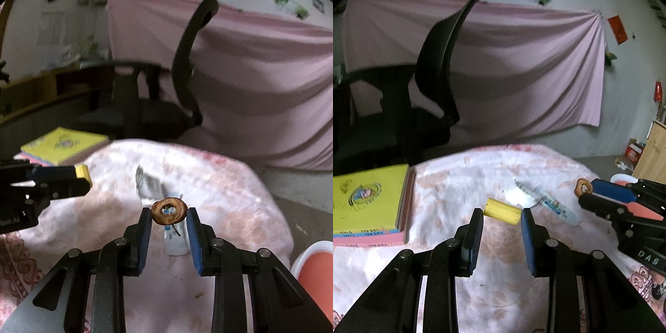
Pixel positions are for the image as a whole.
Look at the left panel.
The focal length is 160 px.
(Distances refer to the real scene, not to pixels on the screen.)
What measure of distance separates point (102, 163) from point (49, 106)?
647mm

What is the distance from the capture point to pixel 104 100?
110.5cm

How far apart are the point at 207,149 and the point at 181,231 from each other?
0.85m

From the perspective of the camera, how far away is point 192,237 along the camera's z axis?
0.09 meters

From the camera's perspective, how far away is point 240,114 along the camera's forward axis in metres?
0.78

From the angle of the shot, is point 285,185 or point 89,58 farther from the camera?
point 285,185

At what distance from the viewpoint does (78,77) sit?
0.71 m

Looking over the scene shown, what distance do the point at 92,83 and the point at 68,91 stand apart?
0.21 m

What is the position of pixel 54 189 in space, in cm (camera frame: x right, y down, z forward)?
(-9.1, 1.8, 10.4)

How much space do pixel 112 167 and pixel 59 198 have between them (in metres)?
0.13

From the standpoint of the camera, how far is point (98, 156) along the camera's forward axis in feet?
0.83

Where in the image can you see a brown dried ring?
(179,215)

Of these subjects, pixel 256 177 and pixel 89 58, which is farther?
pixel 89 58

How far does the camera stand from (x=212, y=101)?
2.646 ft

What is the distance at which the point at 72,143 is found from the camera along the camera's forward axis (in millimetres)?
292

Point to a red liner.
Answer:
[327, 276]

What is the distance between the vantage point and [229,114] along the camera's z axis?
0.81 m

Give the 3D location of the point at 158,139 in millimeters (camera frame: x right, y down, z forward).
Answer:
(-26, -93, 527)

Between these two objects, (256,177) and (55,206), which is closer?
(55,206)
